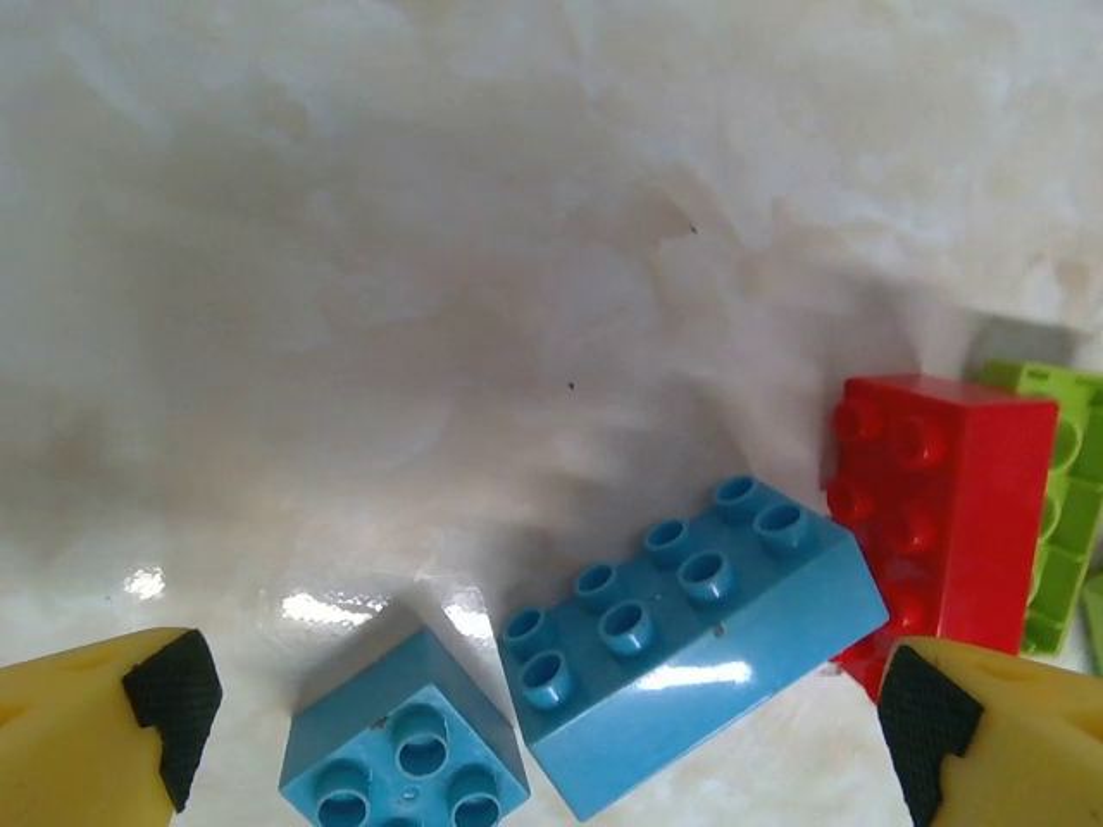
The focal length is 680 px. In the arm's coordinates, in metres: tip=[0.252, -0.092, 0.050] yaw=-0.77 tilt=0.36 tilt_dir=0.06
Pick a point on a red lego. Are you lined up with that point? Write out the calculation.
Red lego: at (940, 507)
Going straight down, the gripper lands at: (494, 557)
Error right in the picture ~ 0.076 m
Error up in the picture ~ 0.014 m
Picture right, in the arm's axes = (cos(yaw), sin(yaw)) = (cos(-0.77), sin(-0.77)) = (0.718, -0.696)
Picture up, in the arm's axes = (-sin(yaw), cos(yaw)) = (0.696, 0.718)
Move = error right * picture right + error up * picture up = 0.076 * (0.718, -0.696) + 0.014 * (0.696, 0.718) = (0.064, -0.043) m
Goal = tip + move = (0.252, -0.092) + (0.064, -0.043) = (0.316, -0.135) m
Length of the move = sqrt(0.064**2 + (-0.043)**2) = 0.077 m
Lined up (within 0.02 m)? 0.077 >= 0.02, so no
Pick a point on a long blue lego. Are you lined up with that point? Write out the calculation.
Long blue lego: at (688, 636)
Going straight down, the gripper lands at: (494, 557)
Error right in the picture ~ 0.027 m
Error up in the picture ~ -0.005 m
Picture right, in the arm's axes = (cos(yaw), sin(yaw)) = (cos(-0.77), sin(-0.77)) = (0.718, -0.696)
Picture up, in the arm's axes = (-sin(yaw), cos(yaw)) = (0.696, 0.718)
Move = error right * picture right + error up * picture up = 0.027 * (0.718, -0.696) + (-0.005) * (0.696, 0.718) = (0.016, -0.022) m
Goal = tip + move = (0.252, -0.092) + (0.016, -0.022) = (0.268, -0.114) m
Length of the move = sqrt(0.016**2 + (-0.022)**2) = 0.027 m
Lined up (within 0.02 m)? 0.027 >= 0.02, so no
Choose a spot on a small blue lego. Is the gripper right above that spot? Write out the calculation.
Small blue lego: at (400, 750)
Going straight down, the gripper lands at: (494, 557)
Error right in the picture ~ -0.019 m
Error up in the picture ~ -0.023 m
Picture right, in the arm's axes = (cos(yaw), sin(yaw)) = (cos(-0.77), sin(-0.77)) = (0.718, -0.696)
Picture up, in the arm's axes = (-sin(yaw), cos(yaw)) = (0.696, 0.718)
Move = error right * picture right + error up * picture up = -0.019 * (0.718, -0.696) + (-0.023) * (0.696, 0.718) = (-0.030, -0.003) m
Goal = tip + move = (0.252, -0.092) + (-0.030, -0.003) = (0.222, -0.095) m
Length of the move = sqrt((-0.030)**2 + (-0.003)**2) = 0.030 m
Lined up (within 0.02 m)? 0.030 >= 0.02, so no
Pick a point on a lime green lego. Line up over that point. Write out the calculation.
Lime green lego: at (1069, 500)
Going straight down, the gripper lands at: (494, 557)
Error right in the picture ~ 0.127 m
Error up in the picture ~ 0.006 m
Picture right, in the arm's axes = (cos(yaw), sin(yaw)) = (cos(-0.77), sin(-0.77)) = (0.718, -0.696)
Picture up, in the arm's axes = (-sin(yaw), cos(yaw)) = (0.696, 0.718)
Move = error right * picture right + error up * picture up = 0.127 * (0.718, -0.696) + 0.006 * (0.696, 0.718) = (0.095, -0.084) m
Goal = tip + move = (0.252, -0.092) + (0.095, -0.084) = (0.347, -0.176) m
Length of the move = sqrt(0.095**2 + (-0.084)**2) = 0.127 m
Lined up before moving (within 0.02 m)? 0.127 >= 0.02, so no
